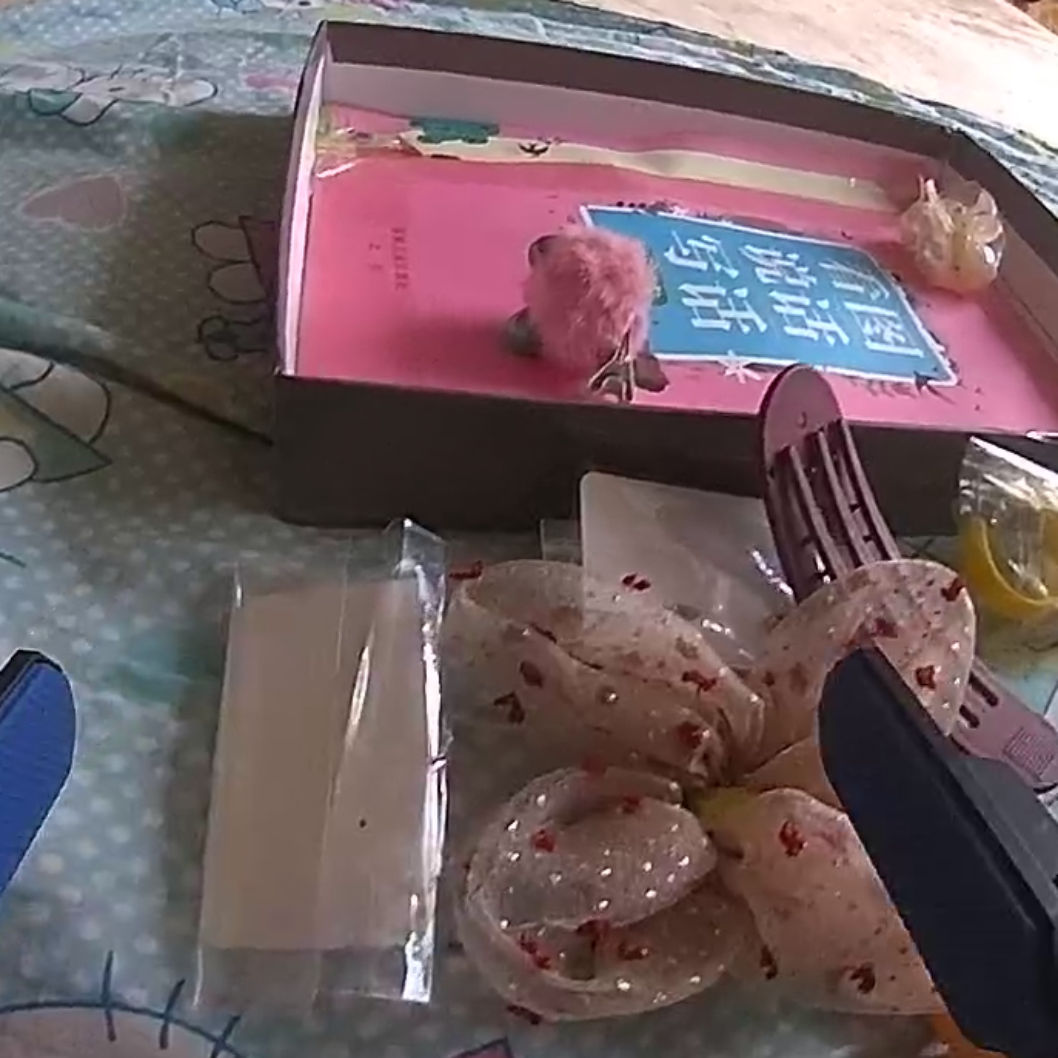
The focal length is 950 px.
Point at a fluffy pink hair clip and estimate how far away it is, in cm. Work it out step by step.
Pixel: (592, 285)
Edges: (581, 376), (620, 235)
Span in the image = sqrt((620 - 581)^2 + (376 - 235)^2) = 146 px
True span: about 3.9 cm
Depth = focal length * true span / span in the image = 950 * 3.9 / 146 = 25.4 cm
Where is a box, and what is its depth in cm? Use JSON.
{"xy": [438, 153], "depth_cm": 35.3}
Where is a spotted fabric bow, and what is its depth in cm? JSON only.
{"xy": [686, 849], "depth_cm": 13.6}
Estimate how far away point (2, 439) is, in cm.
21.0
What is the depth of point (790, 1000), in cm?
13.5
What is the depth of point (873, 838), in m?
0.087
